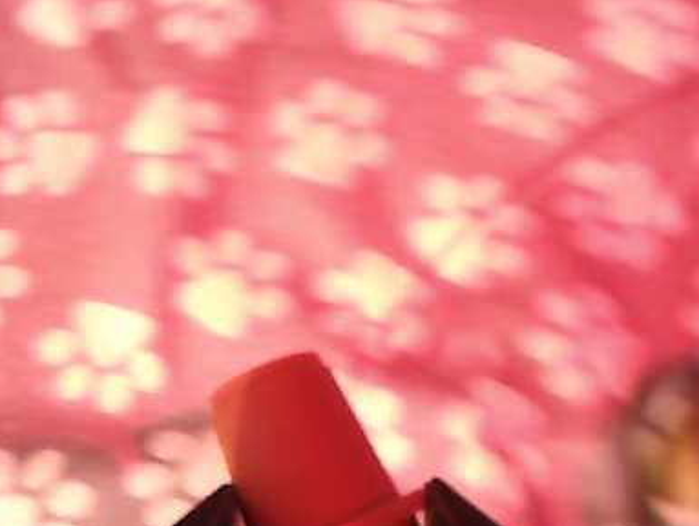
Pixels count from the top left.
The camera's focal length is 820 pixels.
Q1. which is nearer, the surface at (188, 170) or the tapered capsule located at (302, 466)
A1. The tapered capsule located at (302, 466).

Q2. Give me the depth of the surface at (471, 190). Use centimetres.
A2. 24.6 centimetres.

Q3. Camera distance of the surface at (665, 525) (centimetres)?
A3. 22.6 centimetres.

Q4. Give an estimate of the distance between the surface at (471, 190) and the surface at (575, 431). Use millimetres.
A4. 75 millimetres.

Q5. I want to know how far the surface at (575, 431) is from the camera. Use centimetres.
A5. 23.2 centimetres.

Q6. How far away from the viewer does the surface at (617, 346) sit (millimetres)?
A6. 239 millimetres.

